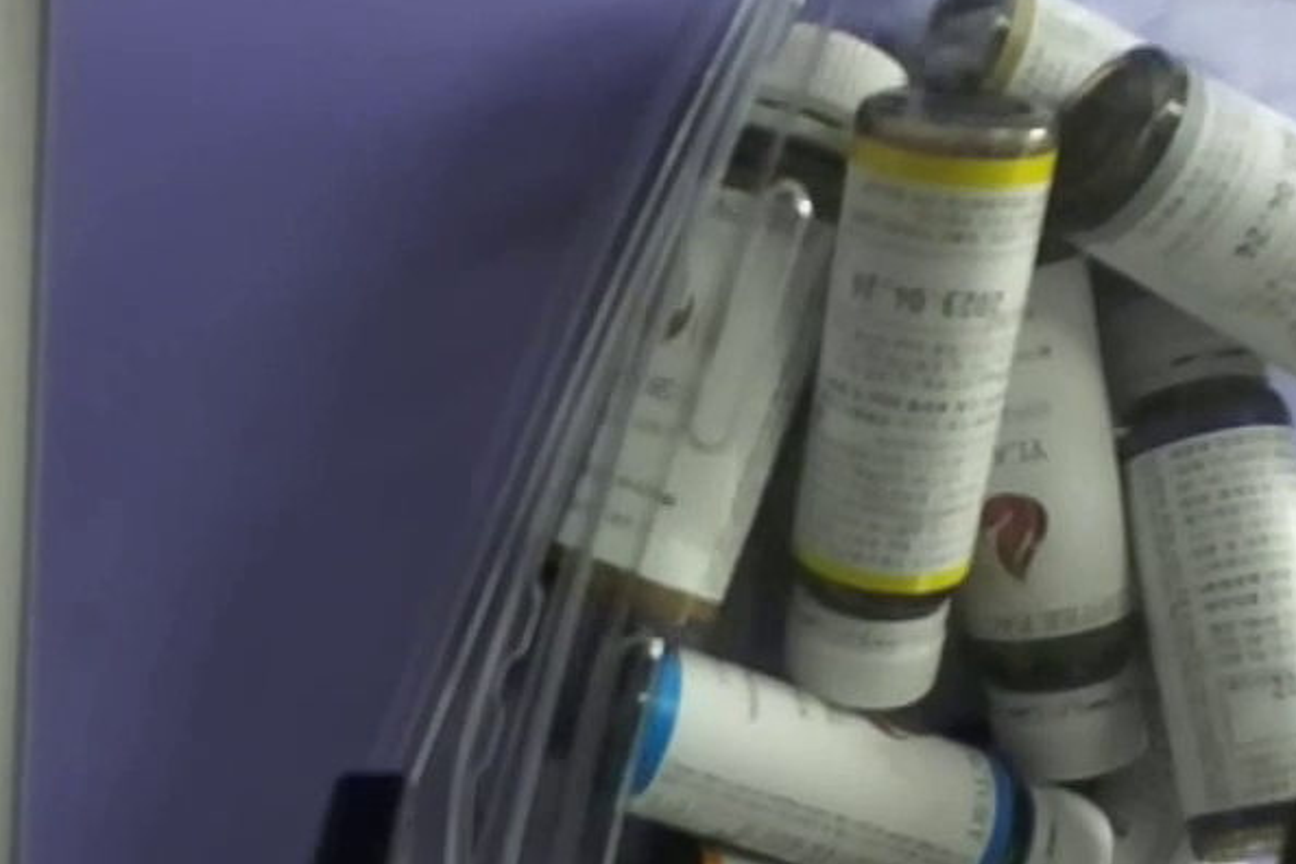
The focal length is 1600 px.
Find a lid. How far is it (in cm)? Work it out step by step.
Location: (865, 662)
Edges: (786, 645), (940, 659)
Size in the image = √((940 − 786)² + (659 − 645)²) = 155 px
Actual size ≈ 2.1 cm
Distance from the camera = focal length × actual size ÷ size in the image = 1600 × 2.1 ÷ 155 = 21.7 cm
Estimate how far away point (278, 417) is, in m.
0.214
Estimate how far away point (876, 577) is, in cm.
20.8
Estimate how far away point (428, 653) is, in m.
0.225
